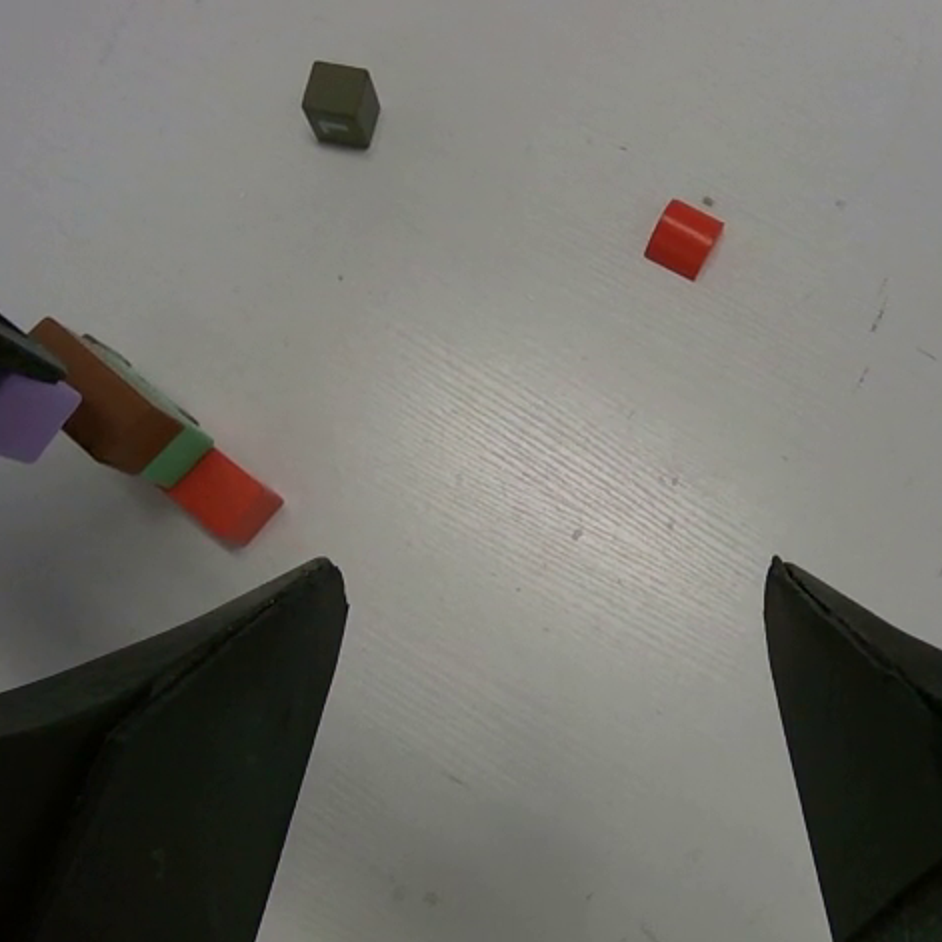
**Question:** To get the dark grey cube at column 343, row 109 sharp after focusing on the lilac block at column 7, row 415, would the focus have to move closer in?
A: yes
B: no
**Answer:** B

**Question:** A tool is carried from the lilac block at column 7, row 415 straight over to the dark grey cube at column 343, row 109. Does it head left or right in the picture?
A: right
B: left
**Answer:** A

**Question:** A curtain drawn sideways across the camera's view hides the dark grey cube at column 343, row 109 sooner than the lilac block at column 7, row 415. Was it drawn from the right or left?
A: left
B: right
**Answer:** B

**Question:** Suppose the picture is drawn on a screen starting at its top row. Which shows up first, the brown block at column 117, row 425 or the dark grey cube at column 343, row 109?
A: the dark grey cube
B: the brown block
**Answer:** A

**Question:** Suppose the lilac block at column 7, row 415 were placed in the dark grey cube at column 343, row 109's spot. Would it appear smaller in the camera image than it does now?
A: no
B: yes
**Answer:** B

